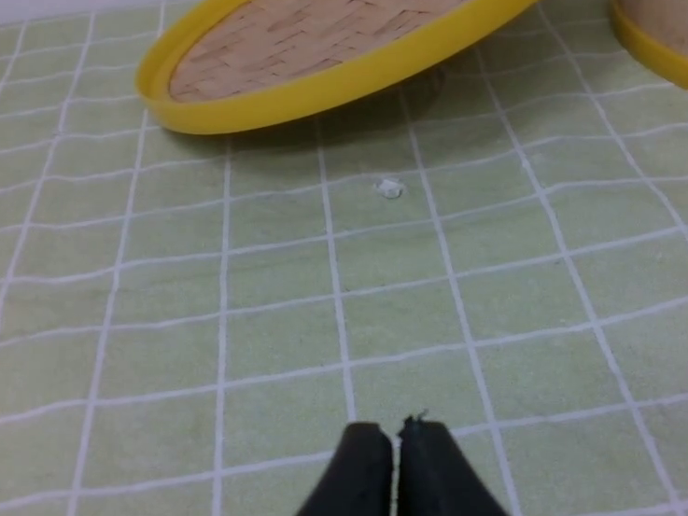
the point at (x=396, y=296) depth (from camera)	13.3in
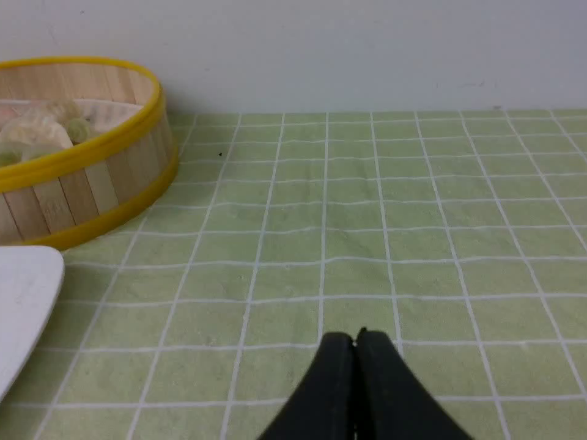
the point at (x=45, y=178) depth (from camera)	15.6in
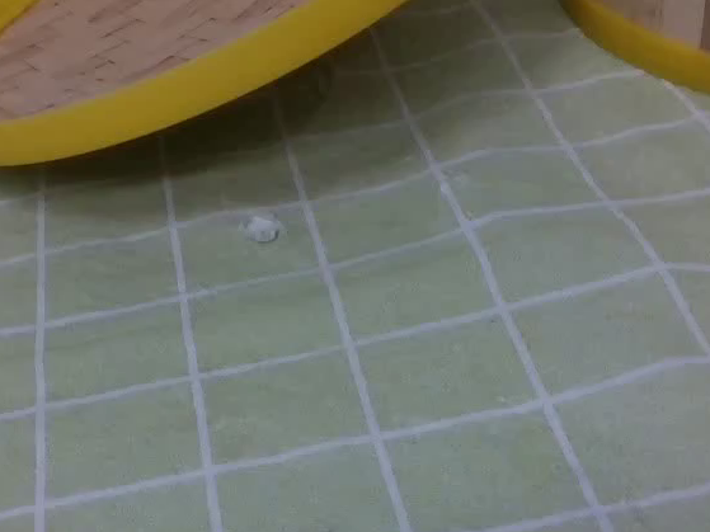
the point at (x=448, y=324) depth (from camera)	13.6in
